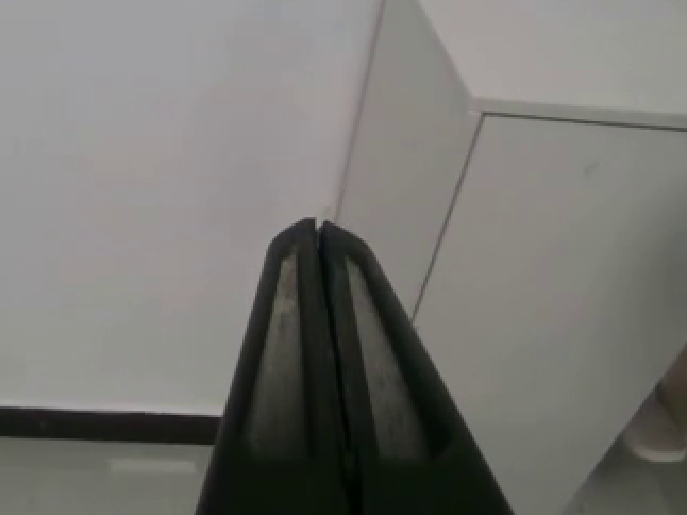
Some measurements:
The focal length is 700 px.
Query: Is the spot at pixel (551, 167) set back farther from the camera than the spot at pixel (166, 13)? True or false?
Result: false
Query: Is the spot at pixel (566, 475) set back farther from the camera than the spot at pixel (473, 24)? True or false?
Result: true
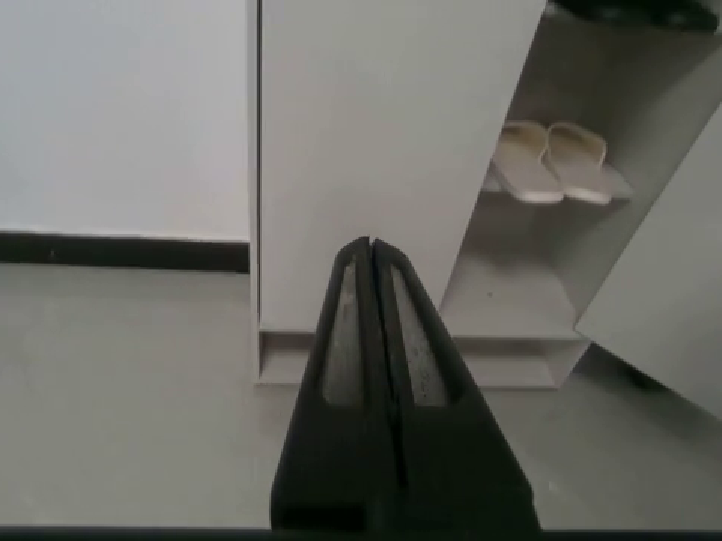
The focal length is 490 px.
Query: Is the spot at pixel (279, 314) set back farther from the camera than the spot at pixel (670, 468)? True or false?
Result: false
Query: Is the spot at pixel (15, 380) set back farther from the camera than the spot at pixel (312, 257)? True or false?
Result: true
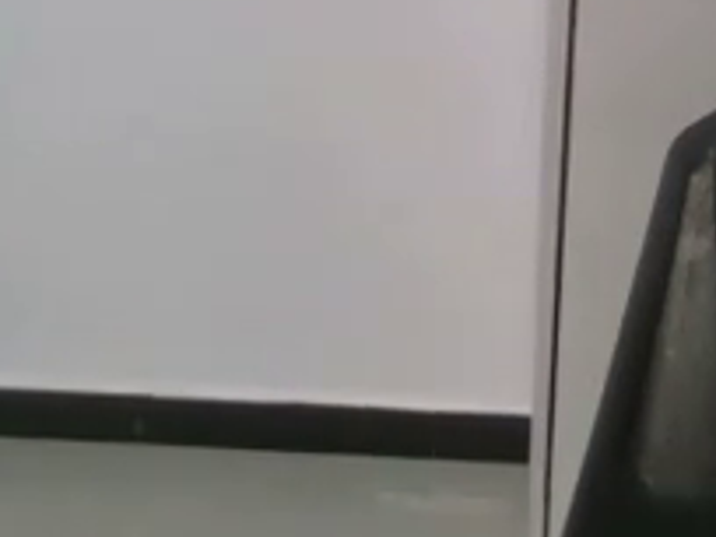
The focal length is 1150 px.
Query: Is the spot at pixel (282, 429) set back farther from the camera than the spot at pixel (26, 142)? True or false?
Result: true
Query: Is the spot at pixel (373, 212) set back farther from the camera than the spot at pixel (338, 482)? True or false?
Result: false
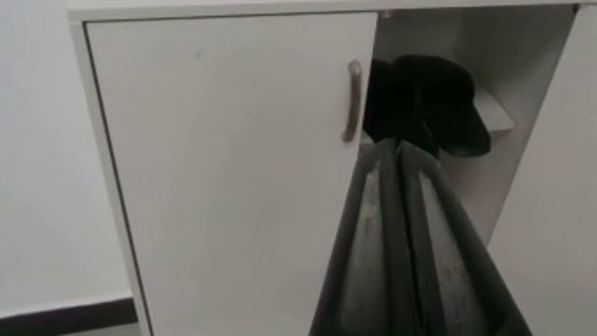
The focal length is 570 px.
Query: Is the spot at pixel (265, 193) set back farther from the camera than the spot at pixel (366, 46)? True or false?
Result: true
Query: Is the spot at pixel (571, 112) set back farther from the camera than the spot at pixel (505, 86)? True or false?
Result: false
